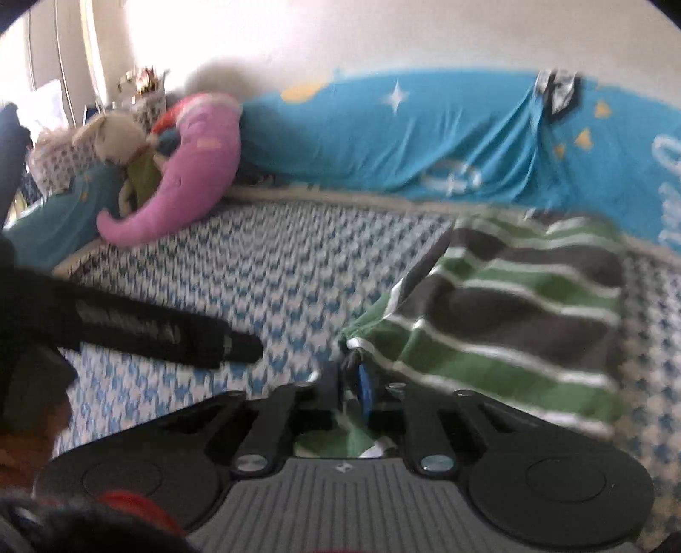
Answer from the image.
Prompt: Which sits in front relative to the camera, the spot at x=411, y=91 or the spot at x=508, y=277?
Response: The spot at x=508, y=277 is closer to the camera.

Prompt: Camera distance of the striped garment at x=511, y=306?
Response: 18.7 cm from the camera.

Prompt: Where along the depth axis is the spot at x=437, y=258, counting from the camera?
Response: Approximately 22.0 cm.

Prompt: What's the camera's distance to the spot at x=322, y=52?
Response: 43.4 cm from the camera.

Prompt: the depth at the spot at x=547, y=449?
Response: 5.3 cm from the camera.

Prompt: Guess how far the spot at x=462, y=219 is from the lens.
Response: About 25.6 cm from the camera.

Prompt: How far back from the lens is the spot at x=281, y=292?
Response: About 28.4 cm from the camera.

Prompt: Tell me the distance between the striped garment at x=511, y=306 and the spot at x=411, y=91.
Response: Somewhere around 29.9 cm.

